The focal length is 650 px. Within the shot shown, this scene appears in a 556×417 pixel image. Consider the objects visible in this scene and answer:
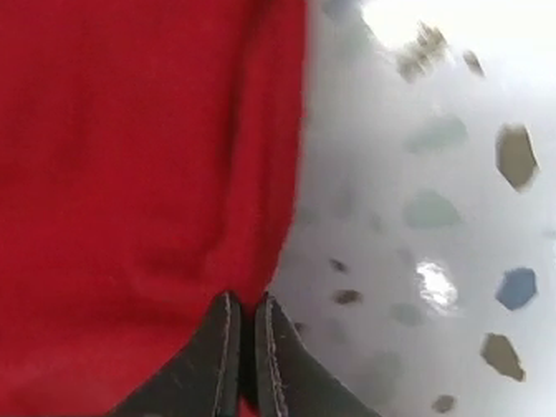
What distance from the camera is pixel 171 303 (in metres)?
0.241

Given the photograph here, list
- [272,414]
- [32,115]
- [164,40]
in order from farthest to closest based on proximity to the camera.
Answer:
1. [32,115]
2. [164,40]
3. [272,414]

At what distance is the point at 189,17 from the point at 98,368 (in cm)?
13.9

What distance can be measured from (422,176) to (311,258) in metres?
0.051

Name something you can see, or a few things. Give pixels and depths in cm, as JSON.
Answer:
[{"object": "cloth", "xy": [192, 224], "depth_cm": 23.8}]

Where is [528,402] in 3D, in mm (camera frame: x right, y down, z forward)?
(89, 69, 232)

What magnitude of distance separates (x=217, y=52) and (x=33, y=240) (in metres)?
0.111

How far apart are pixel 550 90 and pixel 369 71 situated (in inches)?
2.30

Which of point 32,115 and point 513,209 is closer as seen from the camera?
point 513,209

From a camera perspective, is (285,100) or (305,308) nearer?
(285,100)

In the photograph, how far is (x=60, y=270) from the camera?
0.263m

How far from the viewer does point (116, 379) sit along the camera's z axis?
0.251 meters

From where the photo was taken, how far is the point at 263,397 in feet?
0.290

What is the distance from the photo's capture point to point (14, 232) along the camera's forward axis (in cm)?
26.8

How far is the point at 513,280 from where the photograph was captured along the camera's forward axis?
226mm

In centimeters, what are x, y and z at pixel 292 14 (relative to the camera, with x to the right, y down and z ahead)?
(0.5, -6.7, 22.7)

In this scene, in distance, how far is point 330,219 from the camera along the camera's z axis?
24.2 centimetres

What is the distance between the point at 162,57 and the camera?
0.778ft
